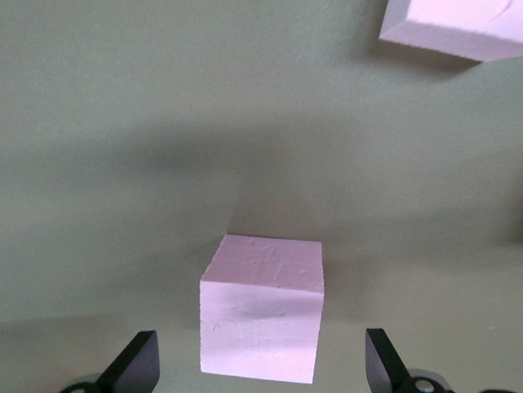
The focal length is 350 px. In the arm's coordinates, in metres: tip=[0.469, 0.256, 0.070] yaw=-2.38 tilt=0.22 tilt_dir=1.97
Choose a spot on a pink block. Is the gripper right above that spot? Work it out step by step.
Pink block: at (261, 284)
Where the gripper would land: (267, 312)
Error right in the image: about -0.003 m
Error up in the image: about 0.016 m
Image right, in the arm's axes = (cos(yaw), sin(yaw)) = (cos(-2.38), sin(-2.38)) = (-0.724, -0.690)
Image up, in the arm's axes = (-sin(yaw), cos(yaw)) = (0.690, -0.724)
Move = error right * image right + error up * image up = -0.003 * (-0.724, -0.690) + 0.016 * (0.690, -0.724) = (0.013, -0.010) m
Target = tip + move = (0.469, 0.256) + (0.013, -0.010) = (0.482, 0.246) m
Length of the move = sqrt(0.013^2 + (-0.010)^2) = 0.016 m
Lined up (within 0.02 m)? 0.016 < 0.02, so yes
